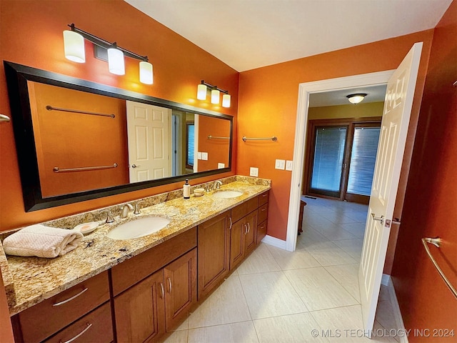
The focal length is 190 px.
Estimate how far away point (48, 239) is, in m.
0.895
